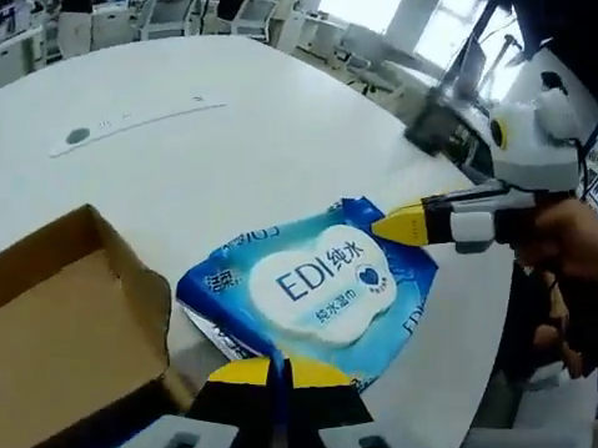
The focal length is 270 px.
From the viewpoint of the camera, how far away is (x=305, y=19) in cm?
296.1

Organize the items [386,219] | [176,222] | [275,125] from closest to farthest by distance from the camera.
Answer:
[386,219]
[176,222]
[275,125]

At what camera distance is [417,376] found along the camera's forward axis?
20.4 centimetres

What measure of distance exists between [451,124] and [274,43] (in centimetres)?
317.1

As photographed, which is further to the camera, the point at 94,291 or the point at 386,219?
the point at 386,219

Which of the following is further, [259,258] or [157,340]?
[259,258]

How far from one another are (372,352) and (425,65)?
441.1cm

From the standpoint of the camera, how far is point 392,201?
36.6 centimetres

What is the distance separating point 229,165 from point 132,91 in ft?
0.939

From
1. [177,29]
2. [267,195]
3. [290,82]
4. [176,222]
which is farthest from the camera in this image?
[177,29]

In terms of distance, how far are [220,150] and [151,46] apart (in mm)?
611

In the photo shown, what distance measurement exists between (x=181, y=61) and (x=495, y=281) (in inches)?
31.65

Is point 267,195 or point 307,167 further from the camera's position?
point 307,167

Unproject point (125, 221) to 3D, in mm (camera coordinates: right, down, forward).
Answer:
(-166, -4, 213)

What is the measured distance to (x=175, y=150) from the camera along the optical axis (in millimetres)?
297

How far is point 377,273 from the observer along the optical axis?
0.566 feet

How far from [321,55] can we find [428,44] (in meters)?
1.789

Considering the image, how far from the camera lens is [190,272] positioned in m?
0.119

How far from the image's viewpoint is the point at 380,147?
0.471 meters

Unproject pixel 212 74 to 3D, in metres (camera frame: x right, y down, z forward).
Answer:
(-0.183, -0.333, 0.490)

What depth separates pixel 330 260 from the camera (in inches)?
6.43

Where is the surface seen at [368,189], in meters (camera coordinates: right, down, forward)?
(0.100, -0.050, 0.365)

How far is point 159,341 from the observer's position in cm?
8.7
